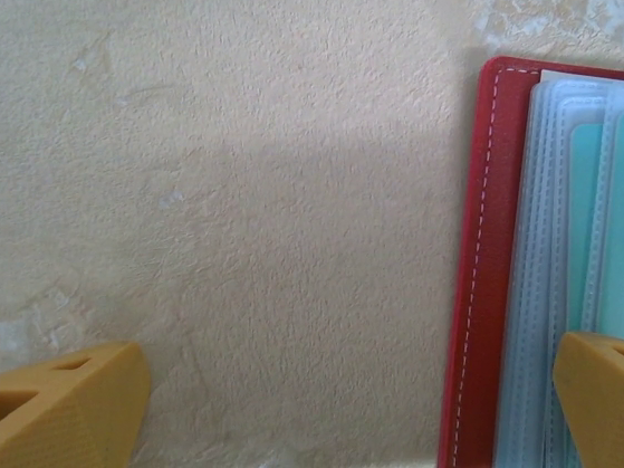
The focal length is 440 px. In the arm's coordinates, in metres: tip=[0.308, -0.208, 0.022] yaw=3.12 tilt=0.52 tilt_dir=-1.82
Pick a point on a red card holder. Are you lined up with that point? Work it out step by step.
Red card holder: pixel (507, 79)
Where the gripper would land: (342, 346)
Error right in the image ≈ 0.037 m
Error up in the image ≈ 0.061 m
Image right, in the arm's axes = (cos(yaw), sin(yaw)) = (cos(3.12), sin(3.12)) = (-1.000, 0.022)
Image up, in the arm's axes = (-sin(yaw), cos(yaw)) = (-0.022, -1.000)
Move = error right × image right + error up × image up = 0.037 × (-1.000, 0.022) + 0.061 × (-0.022, -1.000) = (-0.038, -0.060) m
Goal = tip + move = (0.308, -0.208) + (-0.038, -0.060) = (0.270, -0.268) m
Length of the move = √((-0.038)² + (-0.060)²) = 0.071 m
Lined up (within 0.02 m)? 0.071 ≥ 0.02, so no
